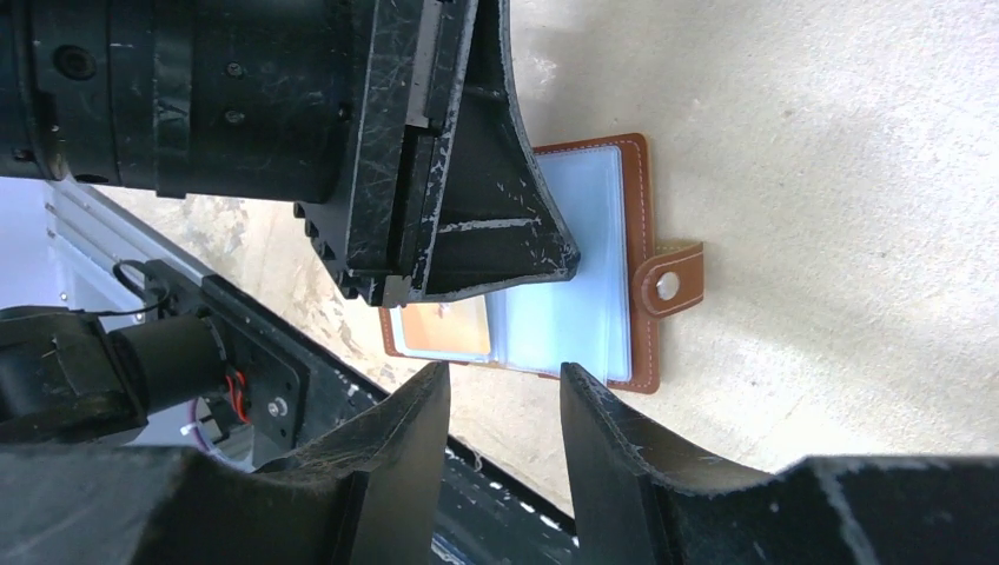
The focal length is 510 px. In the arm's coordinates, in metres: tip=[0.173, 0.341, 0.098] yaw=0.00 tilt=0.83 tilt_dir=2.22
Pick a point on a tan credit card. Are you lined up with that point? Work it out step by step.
Tan credit card: at (445, 328)
Where the gripper would land, going straight down: (600, 327)
Gap right in the image ≈ -0.082 m
Gap up in the image ≈ -0.013 m
Image right, in the arm's axes = (cos(yaw), sin(yaw)) = (cos(0.00), sin(0.00)) = (1.000, 0.000)
Image up, in the arm's axes = (-sin(yaw), cos(yaw)) = (0.000, 1.000)
Move = gap right · image right + gap up · image up = -0.082 · (1.000, 0.000) + (-0.013) · (0.000, 1.000) = (-0.082, -0.013) m
Goal = tip + move = (0.173, 0.341) + (-0.082, -0.013) = (0.091, 0.328) m
Length of the move = √((-0.082)² + (-0.013)²) = 0.083 m
Lined up (within 0.02 m)? 0.083 ≥ 0.02, so no
